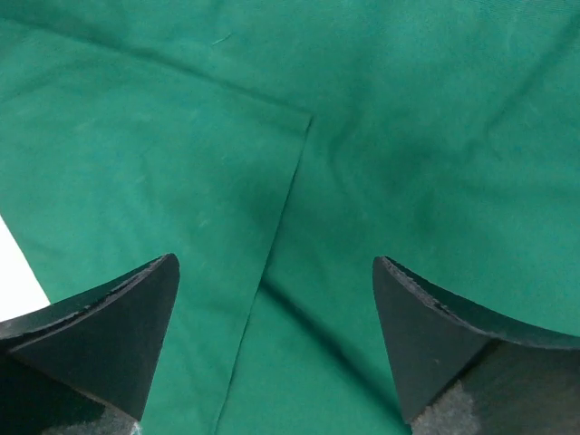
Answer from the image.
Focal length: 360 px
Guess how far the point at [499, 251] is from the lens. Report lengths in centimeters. approximately 18.1cm
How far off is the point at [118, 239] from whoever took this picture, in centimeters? approximately 21.5cm
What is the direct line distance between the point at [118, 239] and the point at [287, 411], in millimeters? approximately 155mm
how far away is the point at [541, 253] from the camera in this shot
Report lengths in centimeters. approximately 17.8cm
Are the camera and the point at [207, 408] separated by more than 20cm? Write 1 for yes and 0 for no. 1
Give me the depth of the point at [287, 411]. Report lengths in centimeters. approximately 23.4cm
